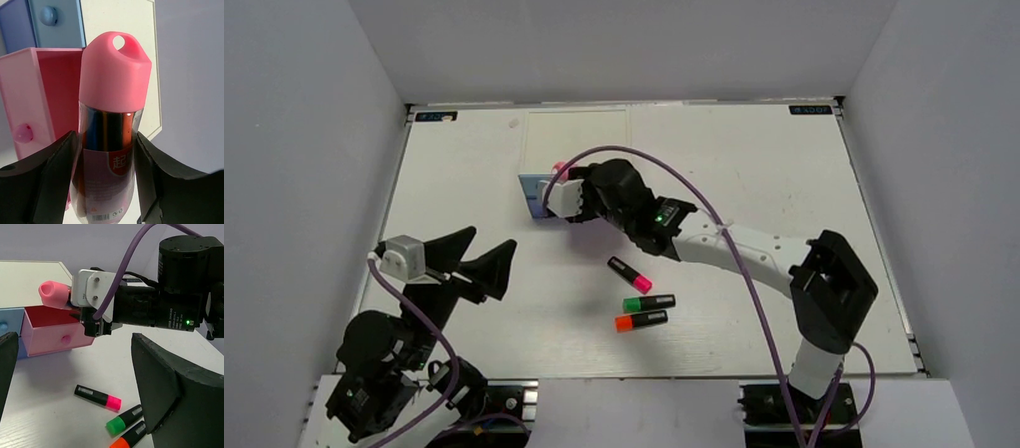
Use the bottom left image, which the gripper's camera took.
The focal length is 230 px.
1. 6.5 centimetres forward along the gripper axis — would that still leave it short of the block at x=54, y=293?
Yes
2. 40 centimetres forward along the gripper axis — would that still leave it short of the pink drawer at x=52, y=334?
No
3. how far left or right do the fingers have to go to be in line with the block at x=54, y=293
Left 3.8 centimetres
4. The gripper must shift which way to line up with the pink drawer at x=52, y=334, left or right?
Left
